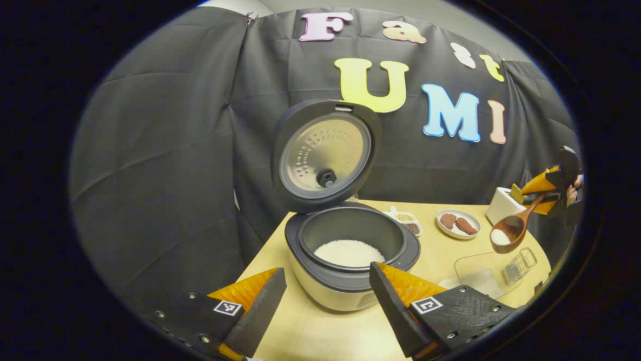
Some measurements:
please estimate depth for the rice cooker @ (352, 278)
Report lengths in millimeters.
224 mm
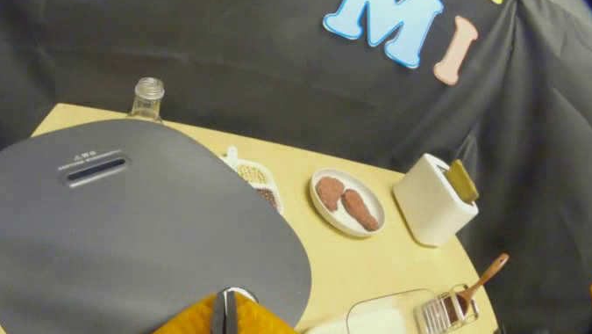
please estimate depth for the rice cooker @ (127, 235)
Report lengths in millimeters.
132 mm
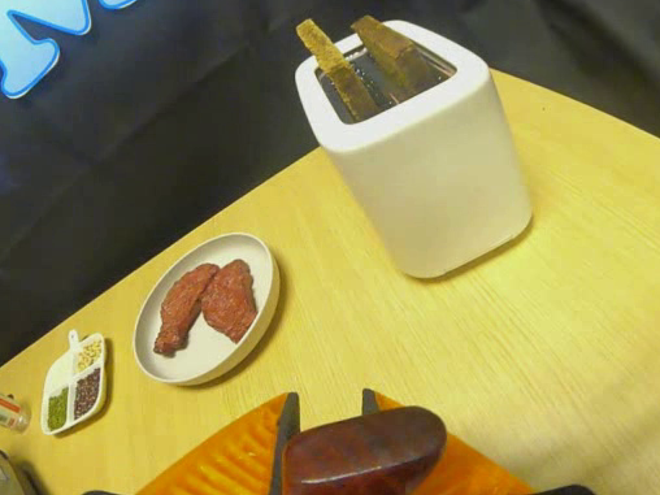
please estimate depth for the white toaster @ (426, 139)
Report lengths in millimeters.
210 mm
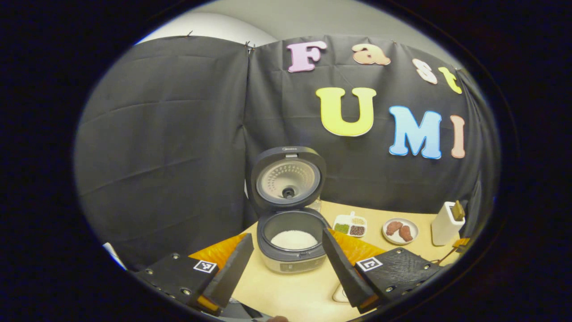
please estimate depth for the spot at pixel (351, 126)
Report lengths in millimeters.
691 mm
